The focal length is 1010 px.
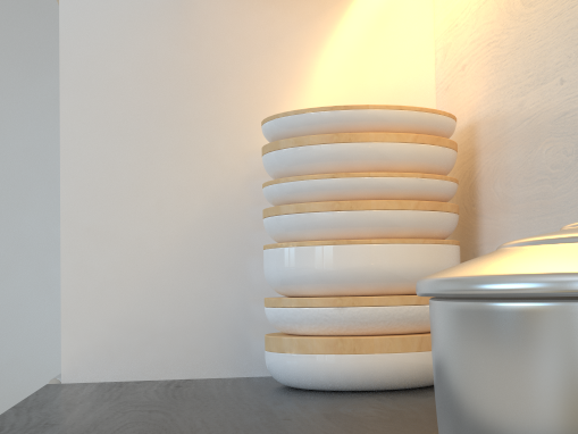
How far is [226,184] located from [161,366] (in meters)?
0.29

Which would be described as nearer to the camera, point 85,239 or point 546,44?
point 546,44

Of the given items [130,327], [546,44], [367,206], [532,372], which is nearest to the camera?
[532,372]

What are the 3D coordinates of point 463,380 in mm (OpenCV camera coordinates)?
(62, 58, 353)

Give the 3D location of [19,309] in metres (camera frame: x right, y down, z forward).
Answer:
(-0.98, 0.34, 3.72)

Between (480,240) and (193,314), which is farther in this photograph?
(193,314)

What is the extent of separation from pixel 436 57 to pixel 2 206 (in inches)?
100.0

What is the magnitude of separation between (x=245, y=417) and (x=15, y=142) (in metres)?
2.94

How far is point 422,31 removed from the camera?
1.57m

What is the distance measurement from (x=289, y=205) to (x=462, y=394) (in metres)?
0.93

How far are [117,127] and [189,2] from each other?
22cm

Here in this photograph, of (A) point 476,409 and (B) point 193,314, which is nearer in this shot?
(A) point 476,409

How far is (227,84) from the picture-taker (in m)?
1.53

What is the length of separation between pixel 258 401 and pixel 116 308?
0.40m

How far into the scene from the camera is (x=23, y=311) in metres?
3.72

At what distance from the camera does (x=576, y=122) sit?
993 millimetres

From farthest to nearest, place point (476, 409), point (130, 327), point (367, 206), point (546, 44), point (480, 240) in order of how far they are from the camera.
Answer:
1. point (130, 327)
2. point (480, 240)
3. point (367, 206)
4. point (546, 44)
5. point (476, 409)

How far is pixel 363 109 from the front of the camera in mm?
1243

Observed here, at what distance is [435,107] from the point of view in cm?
156

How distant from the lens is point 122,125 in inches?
59.5

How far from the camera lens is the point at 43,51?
3.80 meters

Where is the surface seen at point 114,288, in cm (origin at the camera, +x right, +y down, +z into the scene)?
(-26, 10, 149)

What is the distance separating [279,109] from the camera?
154cm
